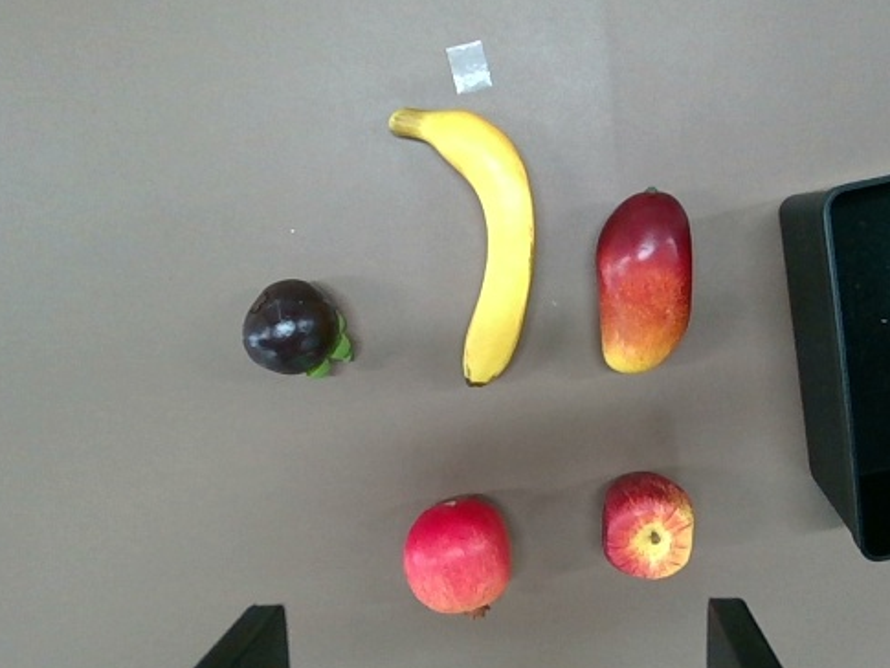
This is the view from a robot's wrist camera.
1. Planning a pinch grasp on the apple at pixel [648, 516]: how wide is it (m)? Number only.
0.061
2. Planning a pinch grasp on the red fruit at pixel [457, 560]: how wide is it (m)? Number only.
0.072
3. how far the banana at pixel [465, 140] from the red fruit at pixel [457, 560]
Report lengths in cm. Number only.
27.6
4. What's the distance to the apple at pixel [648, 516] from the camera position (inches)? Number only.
19.0
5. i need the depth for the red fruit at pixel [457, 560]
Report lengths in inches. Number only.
18.8
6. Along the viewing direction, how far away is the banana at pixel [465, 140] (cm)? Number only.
45.0
